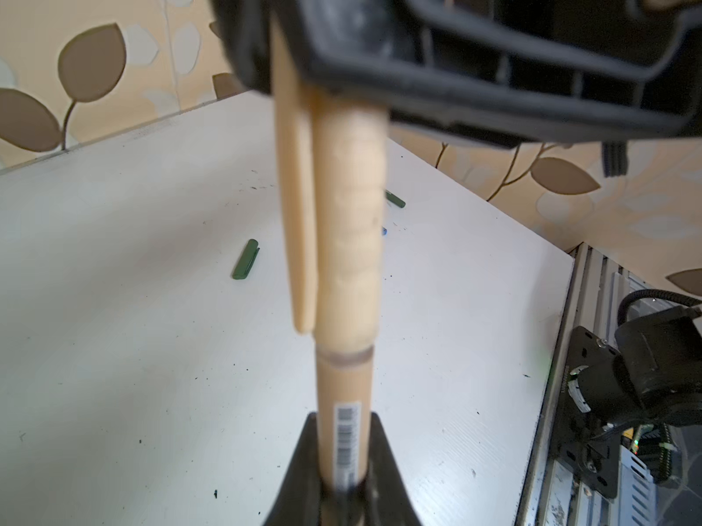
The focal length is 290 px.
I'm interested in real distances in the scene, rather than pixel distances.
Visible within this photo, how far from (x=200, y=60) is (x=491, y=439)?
28.10 inches

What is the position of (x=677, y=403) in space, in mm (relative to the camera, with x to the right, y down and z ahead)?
(295, 119, 273)

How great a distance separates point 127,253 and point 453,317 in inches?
16.76

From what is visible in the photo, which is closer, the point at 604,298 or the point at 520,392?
the point at 520,392

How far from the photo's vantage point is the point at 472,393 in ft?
1.162

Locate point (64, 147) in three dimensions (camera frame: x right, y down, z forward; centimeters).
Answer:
(-43.8, -16.5, 43.7)

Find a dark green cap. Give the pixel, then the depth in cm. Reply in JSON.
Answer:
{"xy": [245, 260], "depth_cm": 37.4}

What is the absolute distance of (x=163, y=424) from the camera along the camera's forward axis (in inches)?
10.49

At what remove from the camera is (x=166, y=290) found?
33.7 centimetres

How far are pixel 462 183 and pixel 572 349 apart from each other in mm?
379

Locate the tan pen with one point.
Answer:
(340, 382)

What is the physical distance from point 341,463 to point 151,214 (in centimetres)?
43.6

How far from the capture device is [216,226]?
403 mm

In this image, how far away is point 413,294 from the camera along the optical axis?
0.417 m

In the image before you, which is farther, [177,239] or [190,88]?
[190,88]

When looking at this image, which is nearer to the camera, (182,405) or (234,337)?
(182,405)

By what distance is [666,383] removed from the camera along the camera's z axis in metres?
0.277

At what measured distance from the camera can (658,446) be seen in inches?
14.55

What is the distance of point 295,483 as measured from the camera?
2.39 inches
